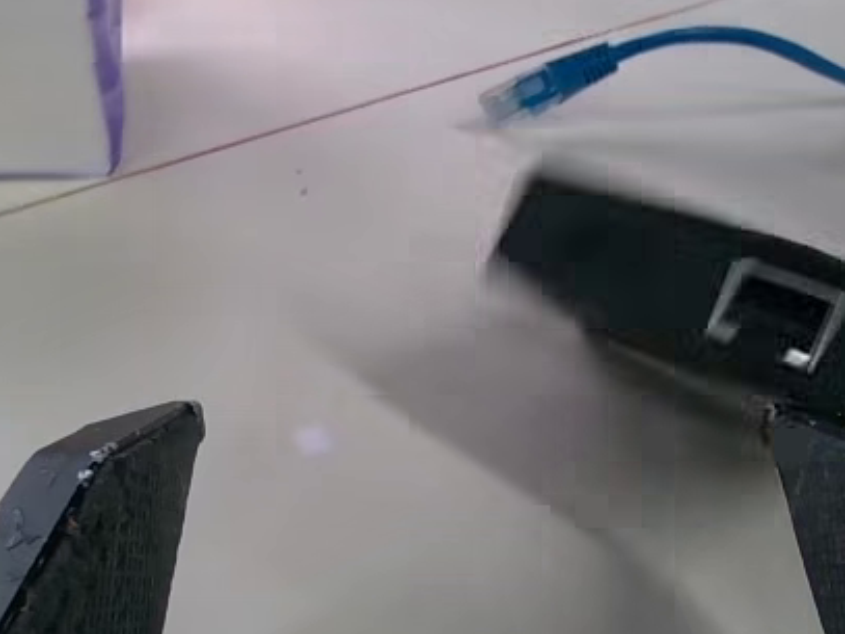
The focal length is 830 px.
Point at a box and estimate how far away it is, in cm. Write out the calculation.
Pixel: (690, 289)
Endpoints: (677, 376), (724, 221)
Size in the image = sqrt((724 - 677)^2 + (376 - 221)^2) = 162 px
Real size ≈ 2.1 cm
Depth = focal length * real size / size in the image = 830 * 2.1 / 162 = 10.8 cm
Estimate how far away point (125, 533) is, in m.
0.077
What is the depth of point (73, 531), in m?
0.068
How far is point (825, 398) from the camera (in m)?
0.097
